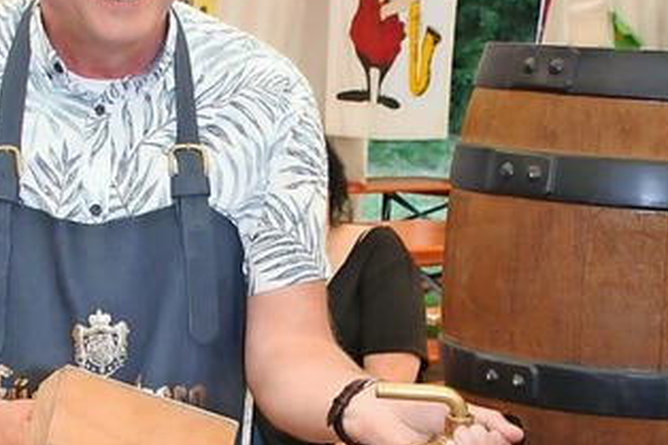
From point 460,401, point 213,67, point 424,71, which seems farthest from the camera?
point 424,71

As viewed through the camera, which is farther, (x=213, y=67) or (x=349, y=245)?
(x=349, y=245)

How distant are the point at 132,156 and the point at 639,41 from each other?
30.8 feet

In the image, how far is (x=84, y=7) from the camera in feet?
5.77

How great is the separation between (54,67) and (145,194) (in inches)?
7.1

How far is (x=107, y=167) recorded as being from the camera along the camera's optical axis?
6.09 feet

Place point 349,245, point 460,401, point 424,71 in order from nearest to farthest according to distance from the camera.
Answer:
1. point 460,401
2. point 349,245
3. point 424,71

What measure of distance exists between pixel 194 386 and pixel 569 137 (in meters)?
0.51

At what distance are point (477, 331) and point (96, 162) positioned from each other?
18.4 inches

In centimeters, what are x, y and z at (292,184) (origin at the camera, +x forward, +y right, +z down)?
(192, -5, -4)

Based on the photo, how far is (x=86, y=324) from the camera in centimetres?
182

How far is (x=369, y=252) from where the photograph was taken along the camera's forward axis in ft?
12.6

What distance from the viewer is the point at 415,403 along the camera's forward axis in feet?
5.89

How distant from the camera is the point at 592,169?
5.57 ft

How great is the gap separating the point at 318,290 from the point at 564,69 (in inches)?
16.3

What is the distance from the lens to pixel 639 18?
11218mm

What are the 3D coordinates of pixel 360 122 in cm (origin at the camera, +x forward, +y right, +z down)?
(920, 15, -56)

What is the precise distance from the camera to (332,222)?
3.88 meters

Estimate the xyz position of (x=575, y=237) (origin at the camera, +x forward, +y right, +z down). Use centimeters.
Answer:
(170, 25, 2)

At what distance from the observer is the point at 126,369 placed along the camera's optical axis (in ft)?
6.02

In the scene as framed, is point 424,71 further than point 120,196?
Yes

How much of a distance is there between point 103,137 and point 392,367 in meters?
1.92

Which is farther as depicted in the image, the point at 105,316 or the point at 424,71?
the point at 424,71
